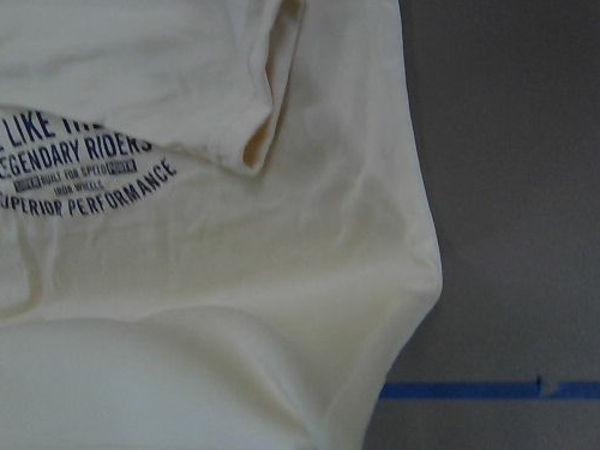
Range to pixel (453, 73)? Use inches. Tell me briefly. From the viewpoint of this photo, pixel (453, 73) is 9.0 inches away.
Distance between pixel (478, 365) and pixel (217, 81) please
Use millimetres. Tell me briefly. The 3D distance between pixel (478, 365) and pixel (217, 81) comes to 188 millimetres.
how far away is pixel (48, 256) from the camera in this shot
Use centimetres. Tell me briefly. In camera coordinates, pixel (48, 256) has a depth of 33.4 centimetres.
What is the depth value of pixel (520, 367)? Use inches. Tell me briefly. The range from the camera to pixel (520, 367) is 10.8 inches.
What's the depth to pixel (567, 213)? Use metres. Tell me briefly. The distance between the lens and pixel (567, 213) is 0.238 metres.
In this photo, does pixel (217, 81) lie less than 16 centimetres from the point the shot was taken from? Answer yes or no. No
